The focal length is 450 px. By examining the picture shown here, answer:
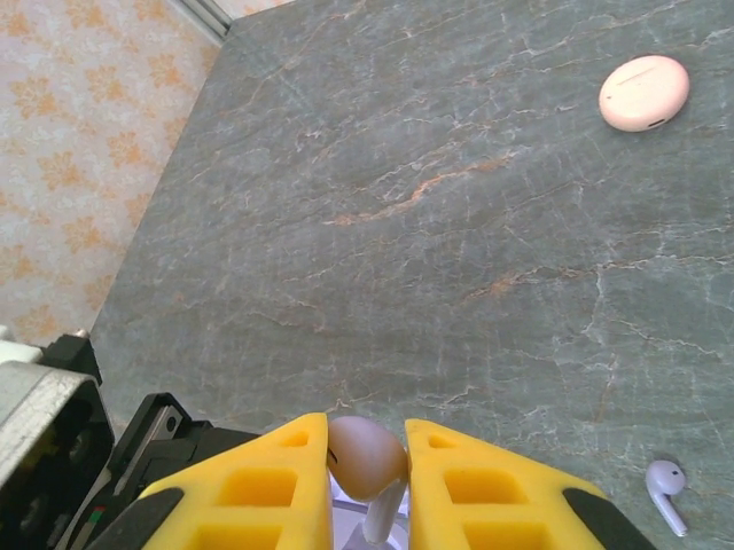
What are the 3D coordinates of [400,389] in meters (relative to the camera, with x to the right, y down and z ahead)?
(0.021, 0.085, 0.323)

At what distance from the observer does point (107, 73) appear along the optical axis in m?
0.646

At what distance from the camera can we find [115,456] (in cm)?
16.6

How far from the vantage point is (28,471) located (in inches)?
4.03

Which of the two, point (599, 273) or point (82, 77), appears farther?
point (82, 77)

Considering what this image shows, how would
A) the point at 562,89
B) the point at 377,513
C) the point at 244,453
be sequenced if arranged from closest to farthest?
the point at 244,453 → the point at 377,513 → the point at 562,89

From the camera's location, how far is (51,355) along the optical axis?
0.130 metres

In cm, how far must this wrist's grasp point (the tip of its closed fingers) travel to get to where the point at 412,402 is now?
23.0

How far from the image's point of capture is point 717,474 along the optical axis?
0.704ft

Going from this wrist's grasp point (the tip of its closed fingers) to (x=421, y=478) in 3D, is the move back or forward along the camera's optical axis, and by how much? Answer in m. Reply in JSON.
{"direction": "back", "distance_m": 0.027}

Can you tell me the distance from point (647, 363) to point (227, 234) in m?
0.421

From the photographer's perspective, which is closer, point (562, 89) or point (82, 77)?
point (562, 89)

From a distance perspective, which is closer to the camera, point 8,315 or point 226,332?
point 226,332

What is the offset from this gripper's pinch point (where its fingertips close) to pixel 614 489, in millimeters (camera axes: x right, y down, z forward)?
(128, 80, 141)

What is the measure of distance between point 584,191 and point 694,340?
0.113m

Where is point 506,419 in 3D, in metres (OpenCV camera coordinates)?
(0.083, 0.092, 0.276)

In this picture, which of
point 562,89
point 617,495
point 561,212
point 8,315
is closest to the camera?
point 617,495

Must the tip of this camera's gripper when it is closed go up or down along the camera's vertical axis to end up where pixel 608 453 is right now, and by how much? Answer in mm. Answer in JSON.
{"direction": "down", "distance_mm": 64}

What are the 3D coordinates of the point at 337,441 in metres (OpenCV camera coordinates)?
(-0.006, 0.032, 0.085)

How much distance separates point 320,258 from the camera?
0.414 m

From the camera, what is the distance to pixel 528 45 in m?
0.366

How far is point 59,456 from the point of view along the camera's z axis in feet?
0.370

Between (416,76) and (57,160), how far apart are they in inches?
20.44

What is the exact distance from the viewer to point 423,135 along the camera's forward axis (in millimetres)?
395

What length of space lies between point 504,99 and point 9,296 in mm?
670

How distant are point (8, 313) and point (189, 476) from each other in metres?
0.717

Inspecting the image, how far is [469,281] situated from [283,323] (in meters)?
0.179
